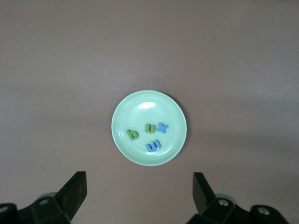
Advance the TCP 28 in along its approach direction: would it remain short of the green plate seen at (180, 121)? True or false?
false
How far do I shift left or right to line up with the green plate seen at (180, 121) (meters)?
right by 0.084 m
